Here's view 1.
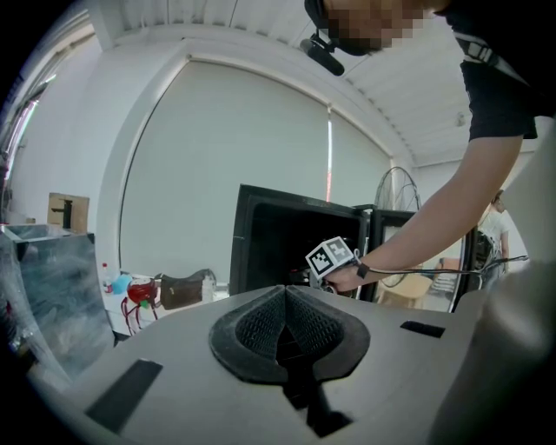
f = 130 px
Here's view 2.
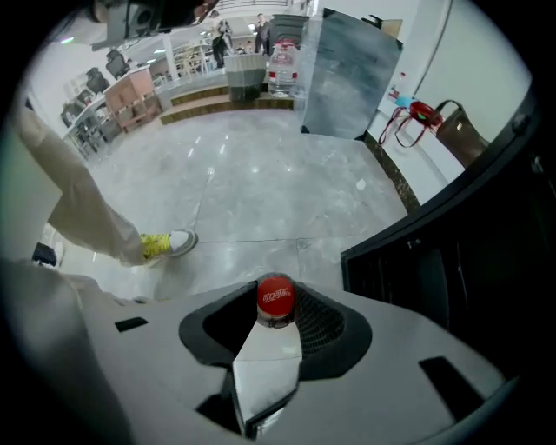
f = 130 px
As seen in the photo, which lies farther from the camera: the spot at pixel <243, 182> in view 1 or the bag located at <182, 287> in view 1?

For the spot at pixel <243, 182> in view 1 versus the bag located at <182, 287> in view 1, the deeper object is the spot at pixel <243, 182> in view 1.

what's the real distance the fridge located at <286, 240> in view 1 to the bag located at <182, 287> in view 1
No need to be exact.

Straight-line distance, the fridge located at <286, 240> in view 1 to the bag located at <182, 287> in view 1: 73 centimetres.

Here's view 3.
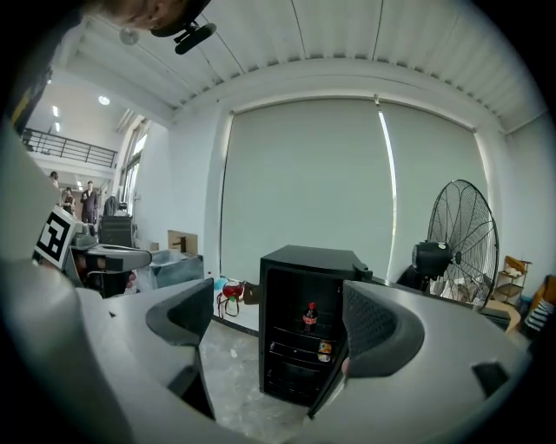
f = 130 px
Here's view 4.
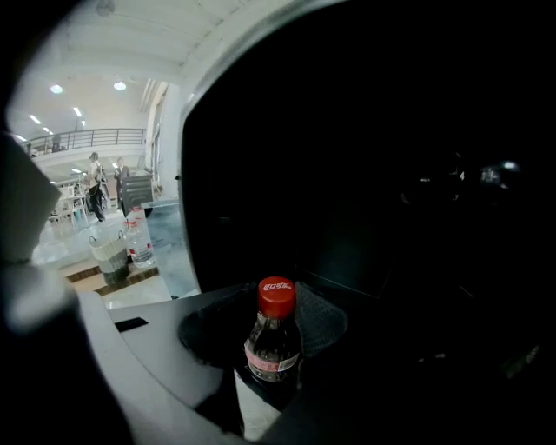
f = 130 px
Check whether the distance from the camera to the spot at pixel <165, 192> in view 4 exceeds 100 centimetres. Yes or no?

Yes.

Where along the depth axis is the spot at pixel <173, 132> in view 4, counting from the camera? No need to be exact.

The spot at pixel <173, 132> in view 4 lies at roughly 140 centimetres from the camera.

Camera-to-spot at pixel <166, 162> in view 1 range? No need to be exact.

The depth of the spot at pixel <166, 162> in view 1 is 71 centimetres.

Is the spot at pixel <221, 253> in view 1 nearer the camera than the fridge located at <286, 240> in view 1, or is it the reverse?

Measured from the camera, the closer of the spot at pixel <221, 253> in view 1 and the fridge located at <286, 240> in view 1 is the fridge located at <286, 240> in view 1.

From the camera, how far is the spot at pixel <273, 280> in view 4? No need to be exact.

The camera depth at the spot at pixel <273, 280> in view 4 is 10 centimetres.

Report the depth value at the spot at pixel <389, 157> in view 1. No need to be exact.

Looking through the camera, the spot at pixel <389, 157> in view 1 is about 204 centimetres away.

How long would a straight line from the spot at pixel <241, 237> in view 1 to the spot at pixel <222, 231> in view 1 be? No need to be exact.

The distance of the spot at pixel <241, 237> in view 1 from the spot at pixel <222, 231> in view 1 is about 73 centimetres.

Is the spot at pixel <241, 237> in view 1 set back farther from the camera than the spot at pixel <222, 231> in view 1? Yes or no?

No.

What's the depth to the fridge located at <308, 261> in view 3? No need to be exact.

From the lens, the fridge located at <308, 261> in view 3 is about 47 centimetres away.

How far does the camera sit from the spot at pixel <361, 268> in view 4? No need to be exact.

The spot at pixel <361, 268> in view 4 has a depth from the camera of 30 centimetres.

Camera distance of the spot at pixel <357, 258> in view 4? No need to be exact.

From the look of it, the spot at pixel <357, 258> in view 4 is 30 centimetres from the camera.

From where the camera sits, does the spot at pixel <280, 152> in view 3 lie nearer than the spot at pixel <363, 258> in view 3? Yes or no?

No.

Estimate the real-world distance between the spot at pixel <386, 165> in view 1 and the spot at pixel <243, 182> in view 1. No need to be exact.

Measured in 3D, the distance from the spot at pixel <386, 165> in view 1 to the spot at pixel <243, 182> in view 1 is 254 centimetres.

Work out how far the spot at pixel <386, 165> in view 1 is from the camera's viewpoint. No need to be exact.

The spot at pixel <386, 165> in view 1 is at a depth of 194 centimetres.

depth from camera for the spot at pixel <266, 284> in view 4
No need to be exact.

From where the picture was taken, the spot at pixel <266, 284> in view 4 is about 10 centimetres away.

